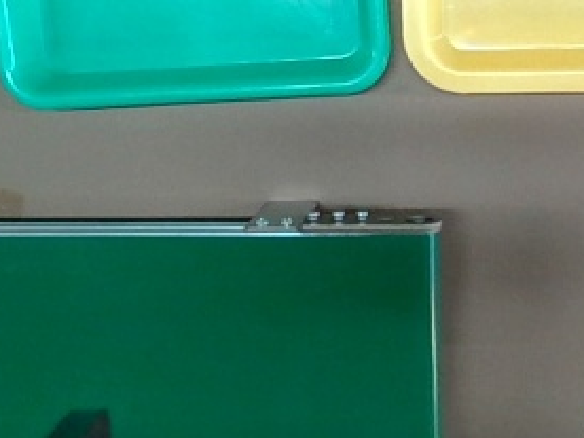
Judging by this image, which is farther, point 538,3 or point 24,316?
point 24,316

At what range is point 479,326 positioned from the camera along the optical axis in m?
0.550

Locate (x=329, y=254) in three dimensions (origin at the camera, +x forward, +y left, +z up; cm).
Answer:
(48.5, -2.2, -2.1)

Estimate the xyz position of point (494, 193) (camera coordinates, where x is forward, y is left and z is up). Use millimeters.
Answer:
(523, -131, 16)

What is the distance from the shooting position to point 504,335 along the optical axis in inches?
21.55

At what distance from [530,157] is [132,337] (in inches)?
10.68

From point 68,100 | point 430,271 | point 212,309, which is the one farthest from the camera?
point 68,100

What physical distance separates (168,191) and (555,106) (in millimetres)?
264

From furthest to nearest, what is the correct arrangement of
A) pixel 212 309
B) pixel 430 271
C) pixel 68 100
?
1. pixel 68 100
2. pixel 212 309
3. pixel 430 271

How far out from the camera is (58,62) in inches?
22.19

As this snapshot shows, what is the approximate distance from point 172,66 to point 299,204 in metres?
0.123

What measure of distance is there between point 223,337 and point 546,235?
214 millimetres

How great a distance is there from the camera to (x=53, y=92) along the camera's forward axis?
550mm

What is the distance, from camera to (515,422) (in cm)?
56.3

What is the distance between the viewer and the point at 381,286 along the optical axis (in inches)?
19.06

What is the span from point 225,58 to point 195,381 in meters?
0.204

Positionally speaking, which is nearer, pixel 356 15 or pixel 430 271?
pixel 430 271

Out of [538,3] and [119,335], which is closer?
[538,3]

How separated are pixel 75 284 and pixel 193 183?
3.92 inches

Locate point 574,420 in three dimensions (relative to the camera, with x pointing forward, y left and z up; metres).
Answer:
(0.553, -0.193, -0.138)

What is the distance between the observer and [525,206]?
1.708 feet

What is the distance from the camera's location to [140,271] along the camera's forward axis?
0.513 meters

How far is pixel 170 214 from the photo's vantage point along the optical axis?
22.72 inches
